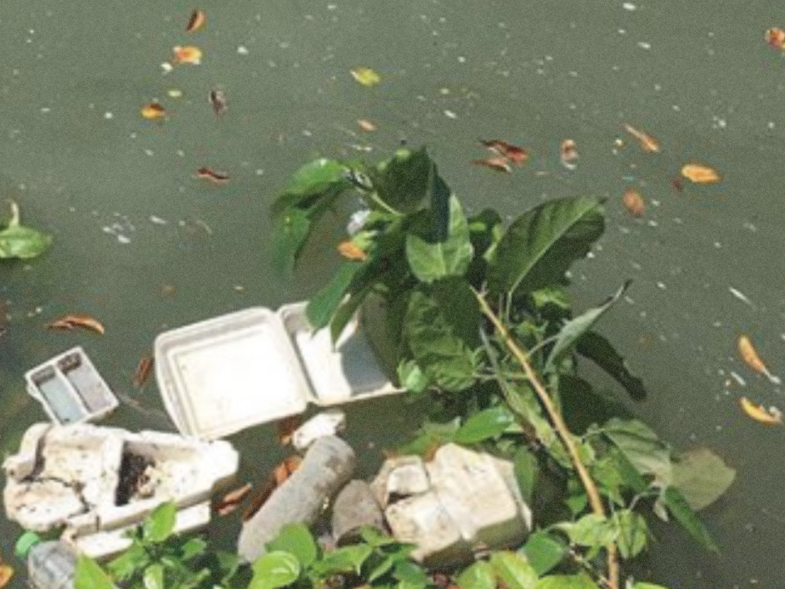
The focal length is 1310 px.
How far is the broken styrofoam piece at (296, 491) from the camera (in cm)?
292.8
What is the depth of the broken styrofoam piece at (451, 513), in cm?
283.4
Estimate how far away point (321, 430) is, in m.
3.10
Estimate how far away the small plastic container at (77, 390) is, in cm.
317.4
